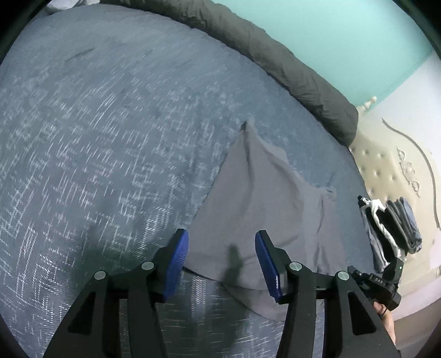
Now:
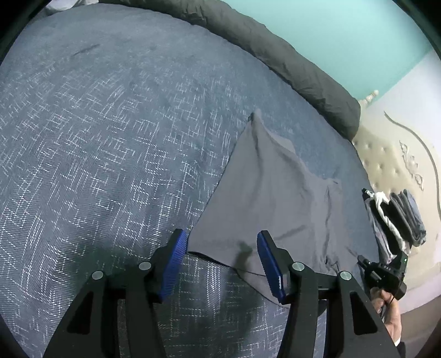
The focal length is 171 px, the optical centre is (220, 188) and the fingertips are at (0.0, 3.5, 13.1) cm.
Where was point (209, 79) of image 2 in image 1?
[203, 86]
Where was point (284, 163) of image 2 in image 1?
[276, 173]
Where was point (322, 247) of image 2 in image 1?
[313, 257]
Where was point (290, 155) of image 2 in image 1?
[283, 164]
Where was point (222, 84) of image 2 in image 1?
[216, 91]
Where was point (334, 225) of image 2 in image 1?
[327, 233]
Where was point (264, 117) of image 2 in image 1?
[258, 125]
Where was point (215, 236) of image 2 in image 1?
[202, 250]
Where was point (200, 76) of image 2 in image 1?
[194, 83]
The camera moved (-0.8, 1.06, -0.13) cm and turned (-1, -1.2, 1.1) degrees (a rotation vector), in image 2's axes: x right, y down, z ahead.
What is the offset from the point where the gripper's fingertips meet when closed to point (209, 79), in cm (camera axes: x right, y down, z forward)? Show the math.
Same point in image 1: (203, 86)
Lens distortion: too large to triangulate
Depth by eye ≈ 25.7 cm
Right of the camera ≈ -2.0 cm
Down from the camera ≈ -19.2 cm
Offset = (right, down, depth) - fingertips = (-2.0, -19.2, 25.7) - (0.0, 3.5, 13.1) = (-2.0, -22.7, 12.6) cm
If I closed now, would that point be between the fingertips? no
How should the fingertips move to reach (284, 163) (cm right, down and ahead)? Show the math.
Same point in image 1: (276, 173)
Lens distortion: small
Corrected for the turn = (276, 173) rotated by (1, 1.2, -1.1) degrees = (280, 169)
Shift in y = 169 - 163 = 6 px, too small to triangulate
Depth by eye ≈ 25.3 cm
Right of the camera ≈ 10.0 cm
Down from the camera ≈ -3.9 cm
Offset = (right, down, depth) - fingertips = (10.0, -3.9, 25.3) - (0.0, 3.5, 13.1) = (10.0, -7.4, 12.2) cm
If I closed now, would that point be between the fingertips? no
